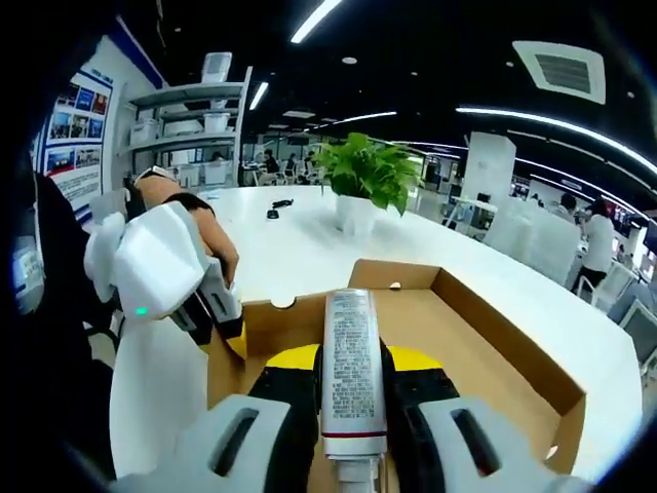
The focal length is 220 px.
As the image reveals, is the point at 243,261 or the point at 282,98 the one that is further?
the point at 282,98

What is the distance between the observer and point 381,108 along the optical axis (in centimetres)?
409.9

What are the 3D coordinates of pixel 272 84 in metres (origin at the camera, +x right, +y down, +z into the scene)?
(-1.396, -3.245, 3.154)

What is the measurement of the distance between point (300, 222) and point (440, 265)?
1.727ft

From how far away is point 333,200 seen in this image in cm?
127.7

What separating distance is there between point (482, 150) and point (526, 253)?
5.078 metres

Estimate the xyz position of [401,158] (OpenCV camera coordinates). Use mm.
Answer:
(186, -293, 633)

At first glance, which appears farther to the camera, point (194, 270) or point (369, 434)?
point (194, 270)

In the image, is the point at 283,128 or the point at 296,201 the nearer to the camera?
the point at 296,201

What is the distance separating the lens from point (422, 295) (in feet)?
0.979

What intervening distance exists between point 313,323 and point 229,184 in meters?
2.313

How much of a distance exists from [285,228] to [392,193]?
380mm

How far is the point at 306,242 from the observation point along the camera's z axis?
63.7 cm

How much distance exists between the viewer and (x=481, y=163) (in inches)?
168.69

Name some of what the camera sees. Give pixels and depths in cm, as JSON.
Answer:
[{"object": "white tube", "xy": [352, 370], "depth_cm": 9.1}, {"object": "box", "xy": [493, 339], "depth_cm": 21.0}, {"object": "potted plant", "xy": [363, 180], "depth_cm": 61.8}]

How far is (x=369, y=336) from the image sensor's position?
106 millimetres

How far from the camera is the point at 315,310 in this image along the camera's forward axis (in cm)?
25.4

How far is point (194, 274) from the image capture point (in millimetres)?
125
